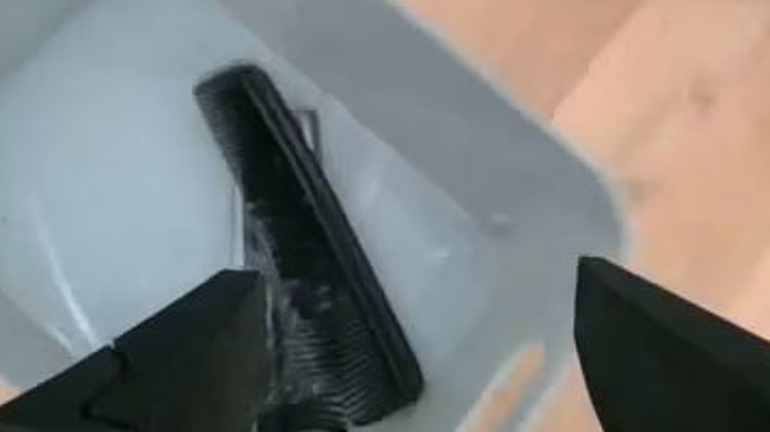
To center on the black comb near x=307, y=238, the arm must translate left.
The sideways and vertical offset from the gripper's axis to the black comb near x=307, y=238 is 2.5cm left and 4.5cm down.
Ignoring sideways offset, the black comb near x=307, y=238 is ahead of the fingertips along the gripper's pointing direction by 10.7cm.
